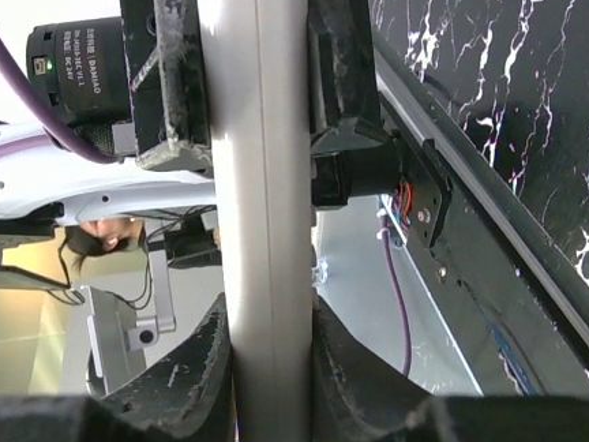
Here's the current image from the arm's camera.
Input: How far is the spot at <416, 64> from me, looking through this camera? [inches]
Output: 20.4in
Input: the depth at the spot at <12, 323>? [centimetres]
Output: 330.5cm
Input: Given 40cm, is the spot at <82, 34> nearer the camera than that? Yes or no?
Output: Yes
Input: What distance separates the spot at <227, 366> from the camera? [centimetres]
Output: 9.6cm
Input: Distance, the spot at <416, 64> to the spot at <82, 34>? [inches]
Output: 14.4in
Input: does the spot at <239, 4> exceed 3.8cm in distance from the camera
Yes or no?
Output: Yes
